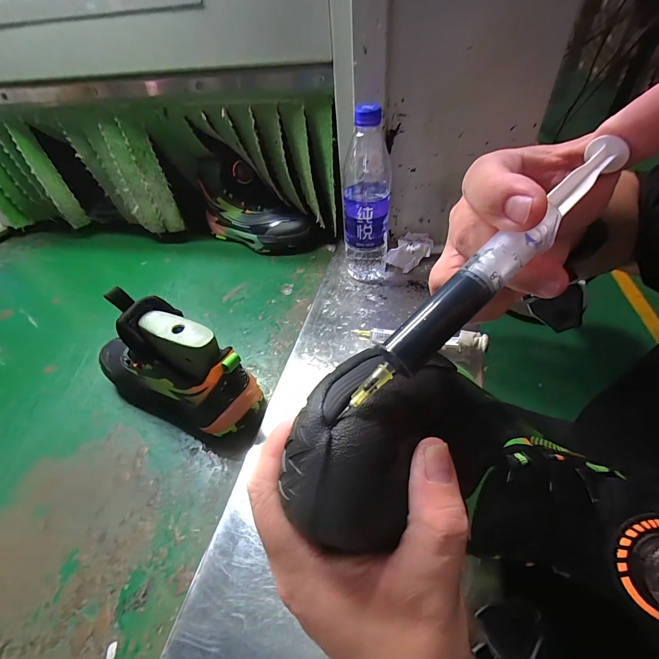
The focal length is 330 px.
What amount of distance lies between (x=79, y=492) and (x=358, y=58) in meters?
0.577

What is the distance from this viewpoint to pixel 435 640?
11.1 cm

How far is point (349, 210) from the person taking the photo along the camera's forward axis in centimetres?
45.0

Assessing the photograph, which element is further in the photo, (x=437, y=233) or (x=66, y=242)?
(x=66, y=242)

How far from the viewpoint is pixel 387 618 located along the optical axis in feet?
0.377

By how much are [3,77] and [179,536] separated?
79.1 cm

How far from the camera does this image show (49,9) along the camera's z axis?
465 millimetres

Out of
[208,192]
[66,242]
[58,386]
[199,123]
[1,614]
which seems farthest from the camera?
[66,242]

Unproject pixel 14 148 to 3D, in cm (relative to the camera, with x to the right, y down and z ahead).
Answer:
(-61.5, -35.3, 65.5)

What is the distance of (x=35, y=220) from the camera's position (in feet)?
2.639

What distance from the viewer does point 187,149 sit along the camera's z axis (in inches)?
24.11

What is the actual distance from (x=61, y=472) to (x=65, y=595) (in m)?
0.130

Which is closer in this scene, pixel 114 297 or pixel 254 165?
pixel 114 297

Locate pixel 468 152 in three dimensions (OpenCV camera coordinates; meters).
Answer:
(0.199, -0.255, 0.469)

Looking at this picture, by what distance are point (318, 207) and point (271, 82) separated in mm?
187

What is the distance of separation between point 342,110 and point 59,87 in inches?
18.29

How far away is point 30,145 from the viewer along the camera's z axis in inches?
25.30

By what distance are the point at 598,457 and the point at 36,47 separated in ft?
2.915

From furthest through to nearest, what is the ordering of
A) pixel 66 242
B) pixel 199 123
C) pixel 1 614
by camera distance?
pixel 66 242 → pixel 199 123 → pixel 1 614

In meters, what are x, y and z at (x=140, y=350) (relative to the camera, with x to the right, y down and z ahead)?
(-0.188, 0.021, 0.328)

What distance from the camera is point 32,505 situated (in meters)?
0.345

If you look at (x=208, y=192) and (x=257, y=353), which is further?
(x=208, y=192)

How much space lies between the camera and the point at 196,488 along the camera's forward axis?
0.345 metres
